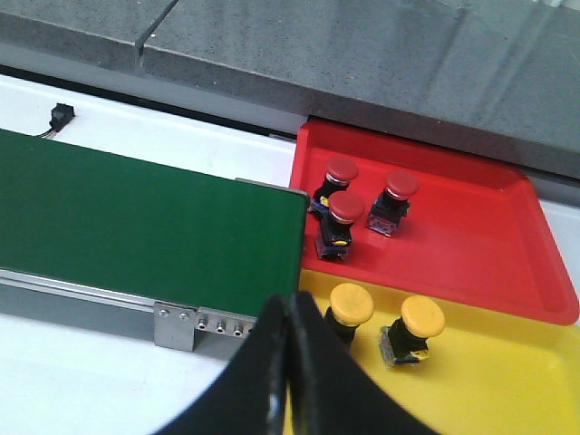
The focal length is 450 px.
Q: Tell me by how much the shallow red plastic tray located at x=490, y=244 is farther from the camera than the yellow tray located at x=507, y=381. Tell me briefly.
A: 0.128 m, approximately.
